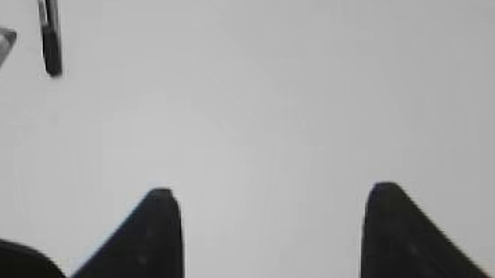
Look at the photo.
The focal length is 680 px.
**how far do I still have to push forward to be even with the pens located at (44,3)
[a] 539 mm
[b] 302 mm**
[b] 302 mm

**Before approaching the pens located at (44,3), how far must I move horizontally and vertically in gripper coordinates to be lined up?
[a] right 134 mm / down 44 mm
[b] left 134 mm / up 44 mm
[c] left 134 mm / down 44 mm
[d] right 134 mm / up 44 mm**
[c] left 134 mm / down 44 mm

